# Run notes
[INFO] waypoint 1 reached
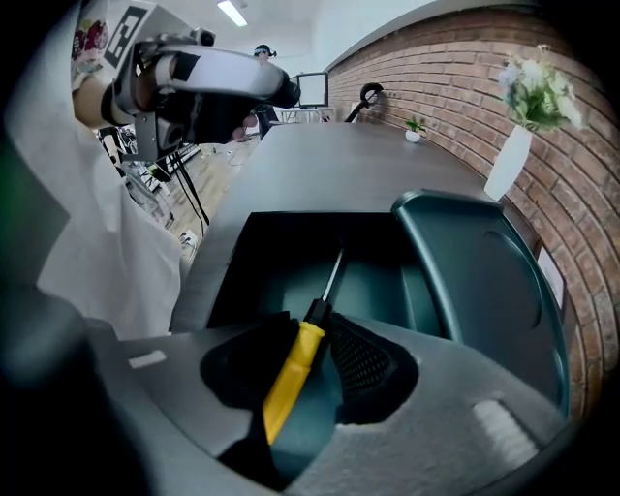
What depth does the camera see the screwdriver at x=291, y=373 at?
roughly 0.082 m
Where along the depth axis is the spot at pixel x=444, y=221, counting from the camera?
roughly 0.081 m
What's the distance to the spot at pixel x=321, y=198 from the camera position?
roughly 0.217 m
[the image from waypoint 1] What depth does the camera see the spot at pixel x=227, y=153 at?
roughly 2.574 m
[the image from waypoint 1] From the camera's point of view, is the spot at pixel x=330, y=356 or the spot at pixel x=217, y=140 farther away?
the spot at pixel x=217, y=140
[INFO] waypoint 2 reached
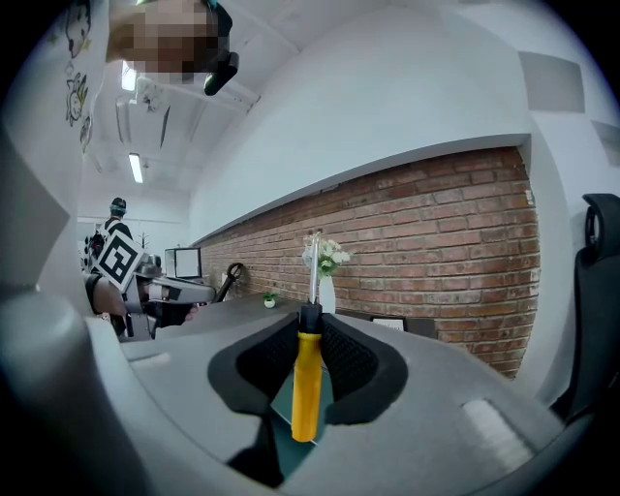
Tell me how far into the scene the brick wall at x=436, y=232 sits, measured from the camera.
roughly 0.482 m
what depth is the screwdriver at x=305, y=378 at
roughly 0.090 m
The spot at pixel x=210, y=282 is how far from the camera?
roughly 2.338 m
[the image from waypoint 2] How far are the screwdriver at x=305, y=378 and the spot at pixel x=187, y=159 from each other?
roughly 3.919 m
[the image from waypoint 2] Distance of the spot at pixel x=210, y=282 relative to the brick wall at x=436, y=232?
roughly 3.086 m
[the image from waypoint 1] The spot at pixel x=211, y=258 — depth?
roughly 0.156 m
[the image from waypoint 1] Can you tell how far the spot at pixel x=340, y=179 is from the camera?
roughly 0.251 m
